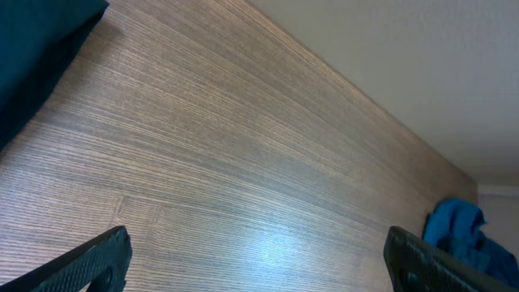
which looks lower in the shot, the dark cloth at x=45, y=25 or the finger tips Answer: the finger tips
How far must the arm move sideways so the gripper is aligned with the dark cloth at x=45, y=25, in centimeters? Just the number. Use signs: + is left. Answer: +14.7
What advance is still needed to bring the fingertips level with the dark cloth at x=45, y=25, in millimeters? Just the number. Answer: 126
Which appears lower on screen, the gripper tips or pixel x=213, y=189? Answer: the gripper tips
